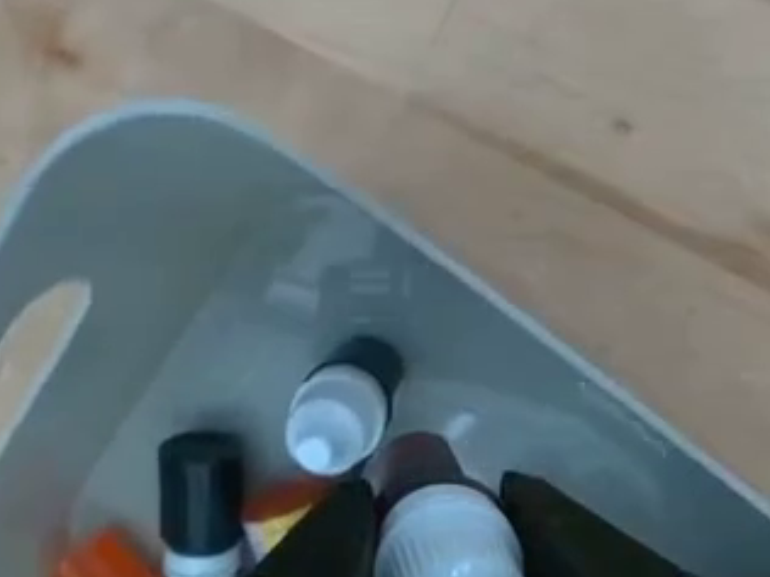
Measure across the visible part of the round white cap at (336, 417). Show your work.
Physical size ≈ 2.1 cm
Edges: (294, 460), (374, 380)
Size in pixels = sqrt((374 - 294)^2 + (460 - 380)^2) = 113 px
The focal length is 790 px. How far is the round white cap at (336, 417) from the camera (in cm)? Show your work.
Depth = focal length * physical size / size in pixels = 790 * 2.1 / 113 = 14.7 cm
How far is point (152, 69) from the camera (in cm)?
17.6
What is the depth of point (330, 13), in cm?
16.5
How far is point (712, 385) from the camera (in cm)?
16.2
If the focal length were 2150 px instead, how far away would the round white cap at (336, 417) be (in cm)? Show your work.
Depth = focal length * physical size / size in pixels = 2150 * 2.1 / 113 = 40.0 cm
